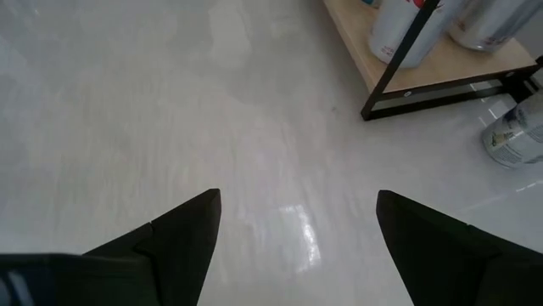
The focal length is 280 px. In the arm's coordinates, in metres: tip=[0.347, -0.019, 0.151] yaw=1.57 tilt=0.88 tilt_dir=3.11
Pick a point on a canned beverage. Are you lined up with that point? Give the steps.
Canned beverage: pixel (490, 19)
Spot straight below the gripper: (280, 261)
Gap right in the picture ~ 0.206 m
Gap up in the picture ~ 0.210 m
Picture right, in the arm's axes = (cos(yaw), sin(yaw)) = (cos(1.57), sin(1.57)) = (0.001, 1.000)
Picture up, in the arm's axes = (-sin(yaw), cos(yaw)) = (-1.000, 0.001)
Move = gap right * picture right + gap up * picture up = 0.206 * (0.001, 1.000) + 0.210 * (-1.000, 0.001) = (-0.210, 0.206) m
Goal = tip + move = (0.347, -0.019) + (-0.210, 0.206) = (0.137, 0.187) m
Length of the move = sqrt((-0.210)**2 + 0.206**2) = 0.294 m
Lined up (within 0.02 m)? 0.294 >= 0.02, so no
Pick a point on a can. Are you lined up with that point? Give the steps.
Can: pixel (389, 24)
Spot straight below the gripper: (280, 261)
Gap right in the picture ~ 0.100 m
Gap up in the picture ~ 0.195 m
Picture right, in the arm's axes = (cos(yaw), sin(yaw)) = (cos(1.57), sin(1.57)) = (0.001, 1.000)
Picture up, in the arm's axes = (-sin(yaw), cos(yaw)) = (-1.000, 0.001)
Move = gap right * picture right + gap up * picture up = 0.100 * (0.001, 1.000) + 0.195 * (-1.000, 0.001) = (-0.195, 0.100) m
Goal = tip + move = (0.347, -0.019) + (-0.195, 0.100) = (0.152, 0.081) m
Length of the move = sqrt((-0.195)**2 + 0.100**2) = 0.219 m
Lined up (within 0.02 m)? 0.219 >= 0.02, so no
